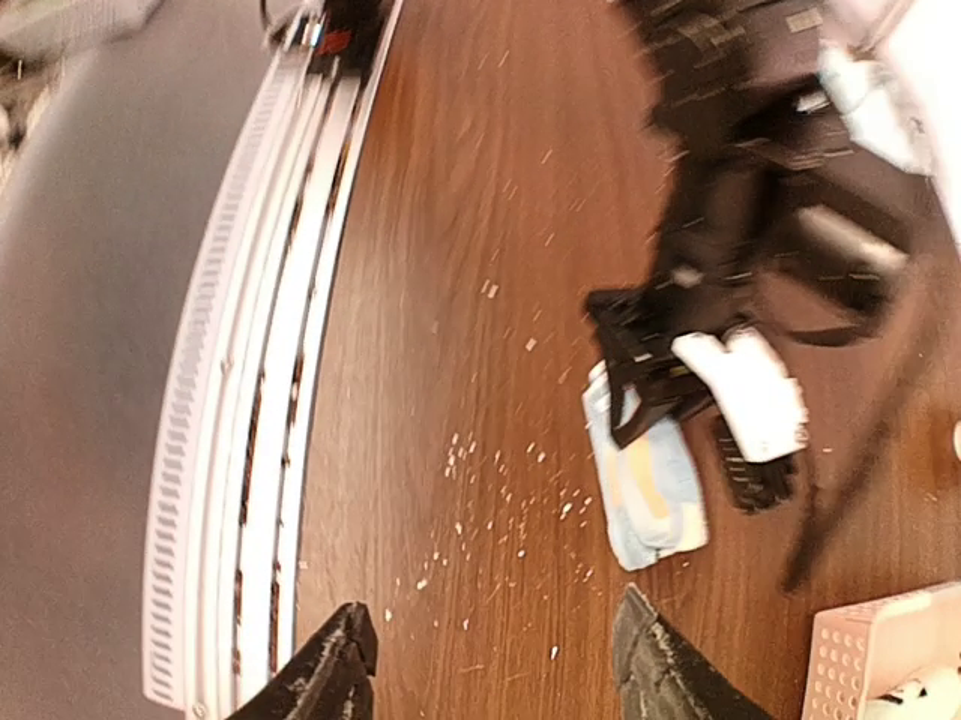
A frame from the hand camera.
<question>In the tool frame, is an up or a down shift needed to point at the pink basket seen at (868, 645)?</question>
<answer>Down</answer>
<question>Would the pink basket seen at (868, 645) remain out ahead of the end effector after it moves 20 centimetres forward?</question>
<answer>Nope</answer>
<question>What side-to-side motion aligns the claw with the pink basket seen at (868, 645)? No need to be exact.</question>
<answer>25 centimetres right</answer>
